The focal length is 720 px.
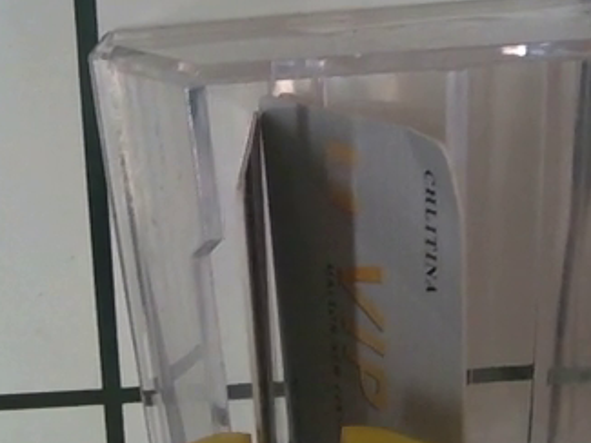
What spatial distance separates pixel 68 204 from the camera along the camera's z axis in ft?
0.46

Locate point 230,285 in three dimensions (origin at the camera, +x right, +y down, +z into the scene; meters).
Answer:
(-0.013, 0.013, 0.145)

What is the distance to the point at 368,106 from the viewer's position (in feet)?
0.45

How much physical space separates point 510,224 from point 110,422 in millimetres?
96

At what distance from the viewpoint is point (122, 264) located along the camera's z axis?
0.14m

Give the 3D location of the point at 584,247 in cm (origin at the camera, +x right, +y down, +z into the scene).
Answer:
(6.3, 0.6, 15.7)

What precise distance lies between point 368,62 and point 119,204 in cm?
5.5

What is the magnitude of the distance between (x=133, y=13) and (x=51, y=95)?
0.02m

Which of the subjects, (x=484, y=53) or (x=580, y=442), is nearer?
(x=484, y=53)

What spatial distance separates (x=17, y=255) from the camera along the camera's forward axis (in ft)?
0.46

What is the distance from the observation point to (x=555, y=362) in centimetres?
16.6

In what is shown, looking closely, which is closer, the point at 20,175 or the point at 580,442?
the point at 20,175

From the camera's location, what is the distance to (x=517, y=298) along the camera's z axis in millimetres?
158

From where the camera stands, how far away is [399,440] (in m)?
0.09

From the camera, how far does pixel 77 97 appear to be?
0.437 ft

